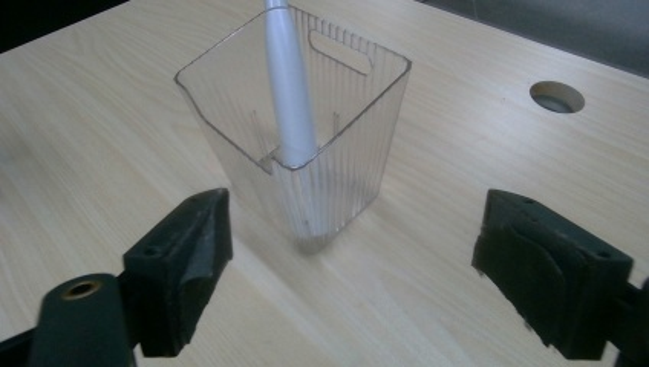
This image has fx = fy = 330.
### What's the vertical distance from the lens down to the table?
It's 22.2 cm up.

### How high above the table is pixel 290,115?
Its height is 8.0 cm.

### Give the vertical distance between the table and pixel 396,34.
Its height is 0.0 cm.

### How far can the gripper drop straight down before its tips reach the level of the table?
The tips are 12.6 cm up.

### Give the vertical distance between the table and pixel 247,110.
Its height is 5.5 cm.

